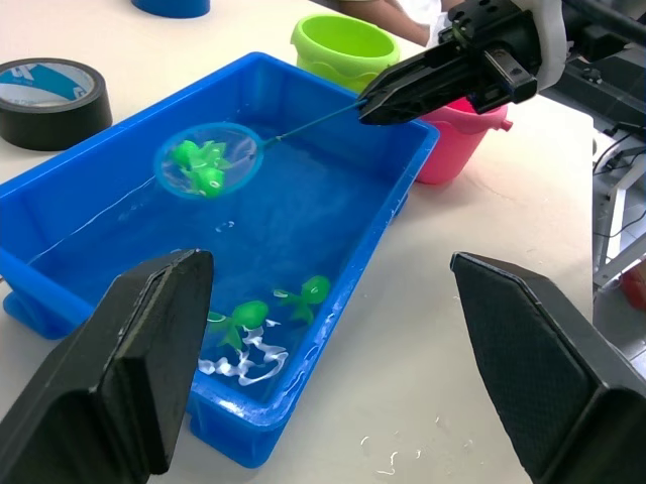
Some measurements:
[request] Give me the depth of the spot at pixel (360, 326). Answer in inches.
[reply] 10.5 in
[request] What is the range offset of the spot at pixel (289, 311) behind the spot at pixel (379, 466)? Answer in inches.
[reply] 1.3 in
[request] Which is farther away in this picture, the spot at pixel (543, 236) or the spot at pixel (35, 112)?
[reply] the spot at pixel (543, 236)
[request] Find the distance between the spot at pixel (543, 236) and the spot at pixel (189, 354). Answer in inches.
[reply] 15.8 in
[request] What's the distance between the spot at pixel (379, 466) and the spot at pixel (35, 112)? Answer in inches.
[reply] 12.7 in
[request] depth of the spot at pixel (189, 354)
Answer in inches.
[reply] 3.1 in
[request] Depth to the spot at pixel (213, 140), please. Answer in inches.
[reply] 10.9 in
